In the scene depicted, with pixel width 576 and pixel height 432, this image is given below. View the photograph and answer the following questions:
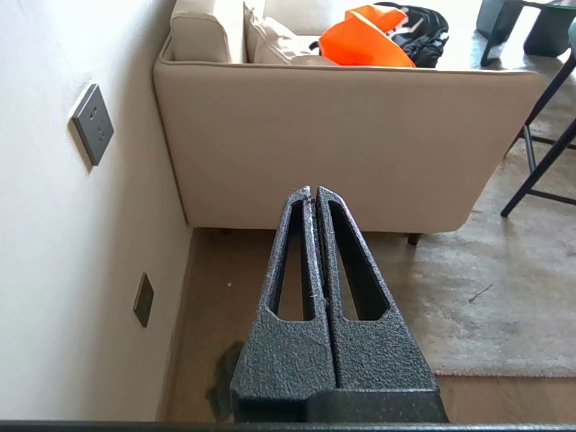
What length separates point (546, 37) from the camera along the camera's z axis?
234.5 cm

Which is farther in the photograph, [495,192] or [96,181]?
[495,192]

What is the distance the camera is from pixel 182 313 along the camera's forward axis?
1.11 metres

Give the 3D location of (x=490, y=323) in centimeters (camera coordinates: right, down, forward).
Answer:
(61.2, 32.5, 118.5)

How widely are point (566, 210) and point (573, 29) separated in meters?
0.64

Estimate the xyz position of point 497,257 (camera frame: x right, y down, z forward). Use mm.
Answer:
(716, 142, 1349)

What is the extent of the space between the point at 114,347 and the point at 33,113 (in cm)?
40.6

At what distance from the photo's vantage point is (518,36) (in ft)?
8.45

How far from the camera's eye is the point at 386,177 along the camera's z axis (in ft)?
3.40

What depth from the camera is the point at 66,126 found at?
0.47 metres

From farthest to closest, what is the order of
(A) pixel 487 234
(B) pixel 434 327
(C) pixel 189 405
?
1. (A) pixel 487 234
2. (B) pixel 434 327
3. (C) pixel 189 405

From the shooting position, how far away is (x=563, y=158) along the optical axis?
5.585ft

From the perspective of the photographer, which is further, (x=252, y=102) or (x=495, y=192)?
(x=495, y=192)

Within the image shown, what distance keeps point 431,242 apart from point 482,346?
1.253ft

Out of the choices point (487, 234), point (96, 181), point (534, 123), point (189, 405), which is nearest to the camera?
point (96, 181)

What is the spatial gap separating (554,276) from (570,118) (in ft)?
3.32

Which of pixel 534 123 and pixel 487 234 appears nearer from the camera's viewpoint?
pixel 487 234

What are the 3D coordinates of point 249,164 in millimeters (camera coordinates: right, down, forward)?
(-98, -131, 993)

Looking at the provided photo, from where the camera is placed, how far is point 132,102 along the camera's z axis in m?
0.70

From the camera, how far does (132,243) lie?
0.72m

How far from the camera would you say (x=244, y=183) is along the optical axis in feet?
3.44

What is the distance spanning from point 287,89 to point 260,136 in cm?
13.9

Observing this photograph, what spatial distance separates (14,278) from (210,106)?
0.58 metres
